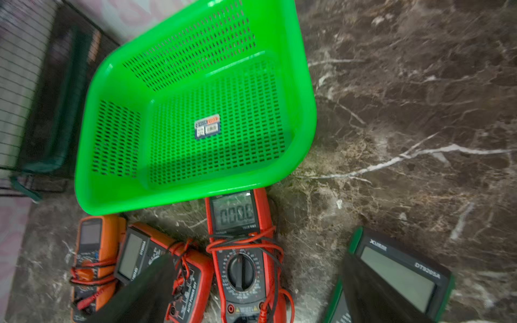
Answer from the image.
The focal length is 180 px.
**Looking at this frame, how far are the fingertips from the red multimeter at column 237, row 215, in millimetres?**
134 millimetres

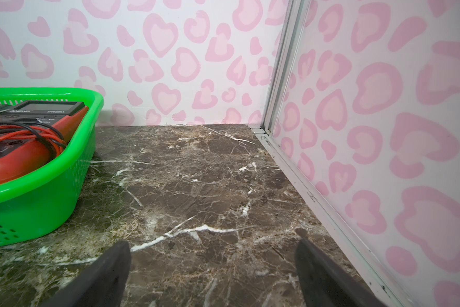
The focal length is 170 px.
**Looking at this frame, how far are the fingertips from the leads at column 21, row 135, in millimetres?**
212 millimetres

